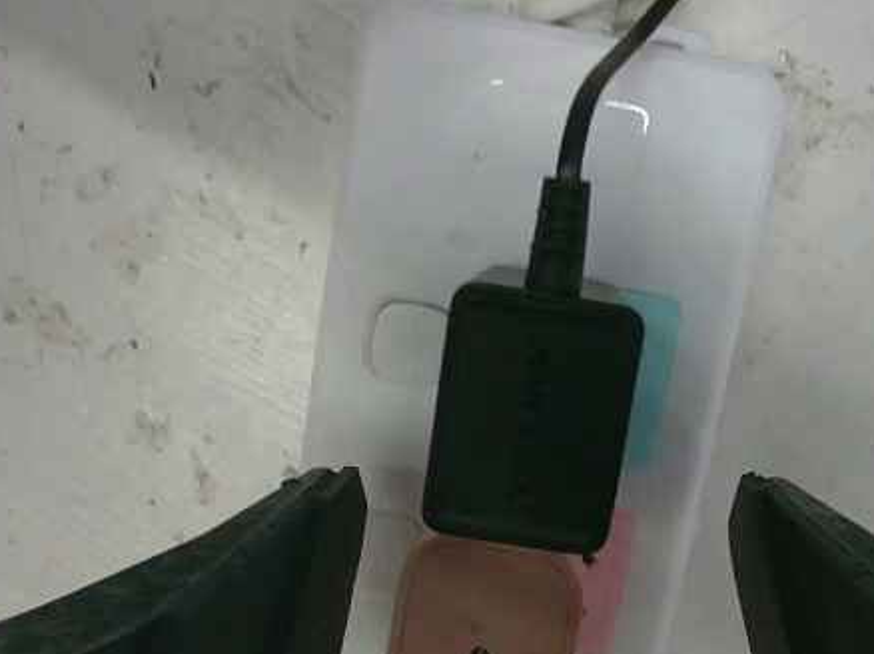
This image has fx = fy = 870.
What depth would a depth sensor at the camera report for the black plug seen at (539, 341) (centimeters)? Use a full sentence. From the viewpoint of this photo, the black plug seen at (539, 341) is 11.6 centimeters away.
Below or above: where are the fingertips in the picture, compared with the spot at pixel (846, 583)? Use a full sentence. In the picture, the fingertips are above the spot at pixel (846, 583).
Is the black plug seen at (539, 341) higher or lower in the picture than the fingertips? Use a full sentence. In the picture, the black plug seen at (539, 341) appears higher than the fingertips.
